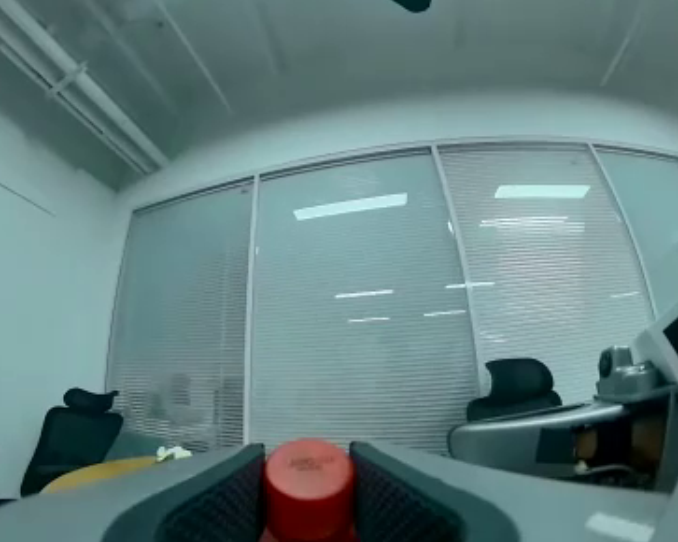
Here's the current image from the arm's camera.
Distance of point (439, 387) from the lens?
Around 118.5 centimeters.

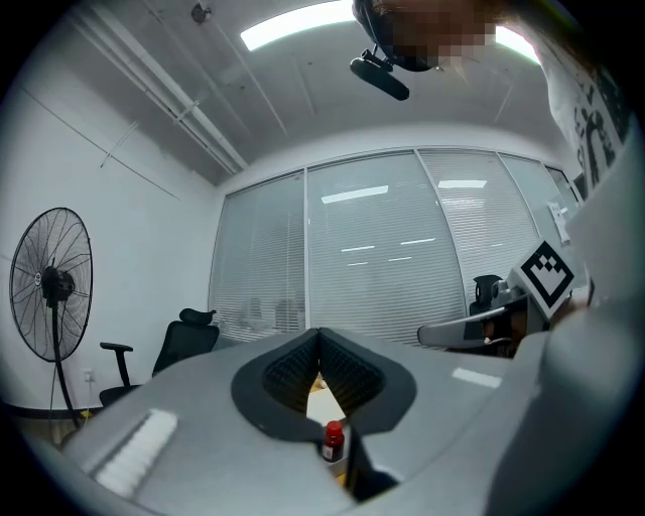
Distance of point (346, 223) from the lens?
Around 117.4 centimeters.

